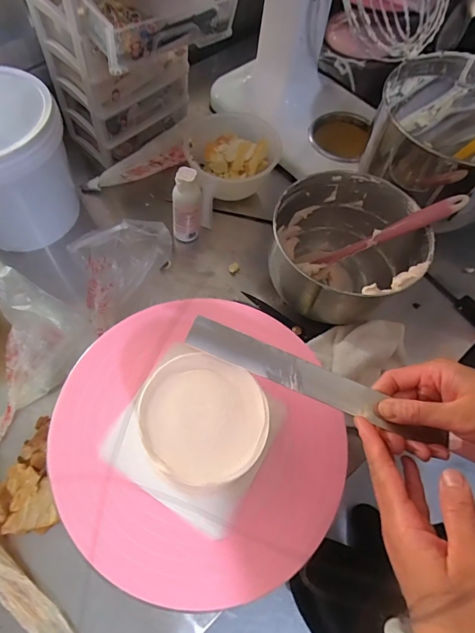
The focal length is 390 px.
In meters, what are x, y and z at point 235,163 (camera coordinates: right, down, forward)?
(-0.010, -0.260, 0.662)

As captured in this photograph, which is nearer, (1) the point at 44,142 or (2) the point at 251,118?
(1) the point at 44,142

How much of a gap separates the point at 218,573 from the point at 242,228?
1.637 ft

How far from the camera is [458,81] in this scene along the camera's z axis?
1.971 ft

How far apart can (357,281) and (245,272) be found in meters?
0.181

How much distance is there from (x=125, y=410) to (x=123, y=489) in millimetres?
74

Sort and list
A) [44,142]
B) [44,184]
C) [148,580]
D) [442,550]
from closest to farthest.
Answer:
[442,550]
[148,580]
[44,142]
[44,184]

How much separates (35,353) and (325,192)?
0.470m

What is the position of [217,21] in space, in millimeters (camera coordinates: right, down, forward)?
(-31, -391, 508)

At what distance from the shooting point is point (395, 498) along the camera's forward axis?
30.3cm

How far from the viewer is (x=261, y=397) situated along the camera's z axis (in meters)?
0.337

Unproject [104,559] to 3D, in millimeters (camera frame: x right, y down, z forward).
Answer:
(-120, 213, 336)

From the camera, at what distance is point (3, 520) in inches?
17.08

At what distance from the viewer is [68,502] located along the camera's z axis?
0.352 m

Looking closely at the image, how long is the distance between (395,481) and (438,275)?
768 mm

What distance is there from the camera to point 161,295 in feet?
1.870

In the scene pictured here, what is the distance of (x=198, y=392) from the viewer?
0.337m

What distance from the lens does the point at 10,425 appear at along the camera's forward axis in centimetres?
49.0

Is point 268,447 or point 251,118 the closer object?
point 268,447

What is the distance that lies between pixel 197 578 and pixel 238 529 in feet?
0.170

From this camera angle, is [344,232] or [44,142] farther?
[344,232]

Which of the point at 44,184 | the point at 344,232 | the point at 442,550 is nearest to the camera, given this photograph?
the point at 442,550

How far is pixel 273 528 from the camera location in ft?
1.181
